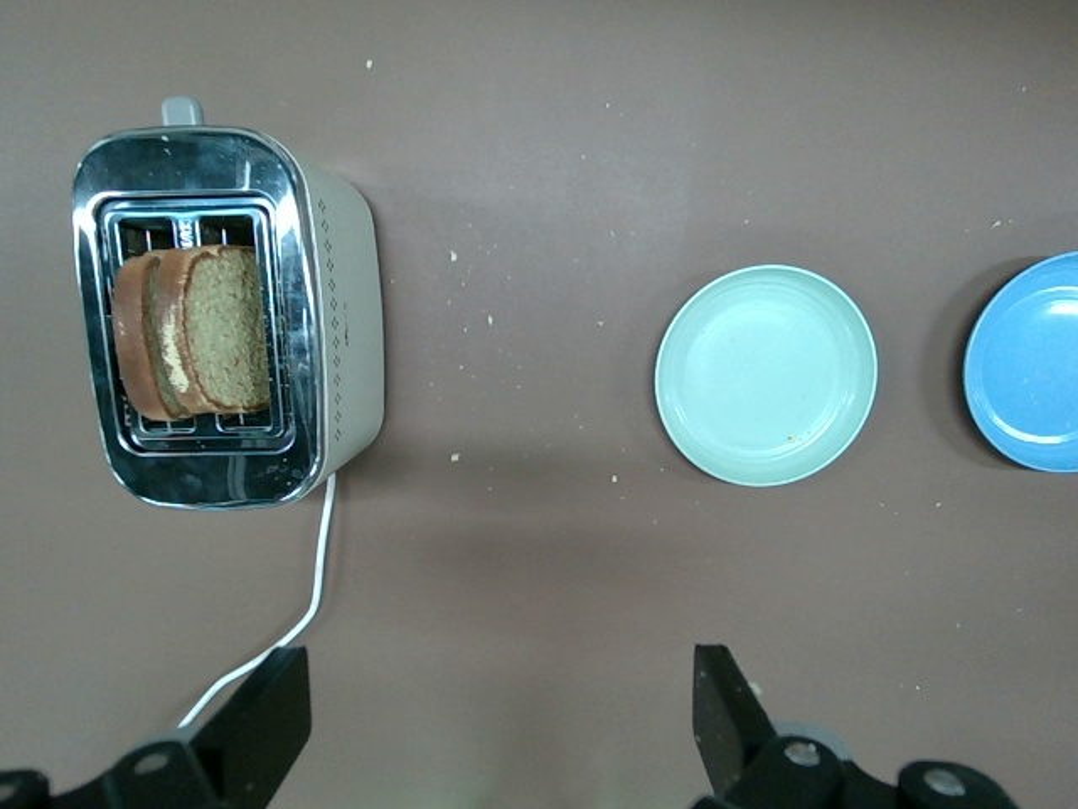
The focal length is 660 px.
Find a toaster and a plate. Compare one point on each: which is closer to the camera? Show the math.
Toaster: at (177, 184), depth ≈ 40.5 cm
Plate: at (765, 369), depth ≈ 59.6 cm
Depths: 40.5 < 59.6
Answer: toaster
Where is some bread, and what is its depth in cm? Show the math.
Pixel: (189, 329)
Edges: (182, 250), (196, 413)
Apparent size = sqrt((196 - 182)^2 + (413 - 250)^2) = 164 px
True size ≈ 9.7 cm
Distance from the camera = focal length * true size / apparent size = 660 * 9.7 / 164 = 39.0 cm
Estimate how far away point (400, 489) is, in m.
0.626
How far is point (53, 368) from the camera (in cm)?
61.2
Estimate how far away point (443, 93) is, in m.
0.567
